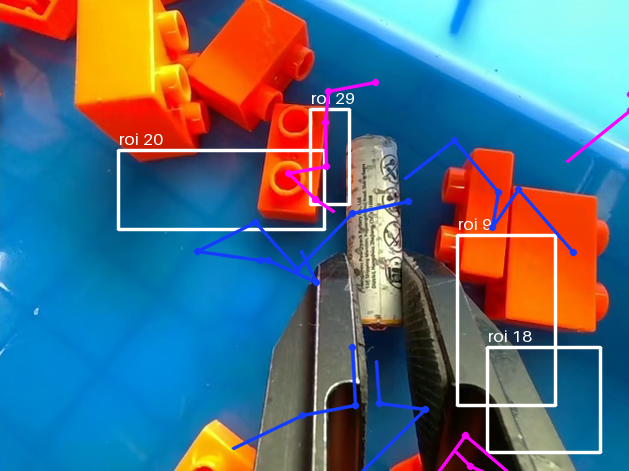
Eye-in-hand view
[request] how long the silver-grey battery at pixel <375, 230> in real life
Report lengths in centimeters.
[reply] About 4.9cm.
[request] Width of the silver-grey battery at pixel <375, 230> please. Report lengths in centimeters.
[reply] About 1.3cm.
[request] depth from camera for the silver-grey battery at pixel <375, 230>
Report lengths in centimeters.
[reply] About 9.6cm.
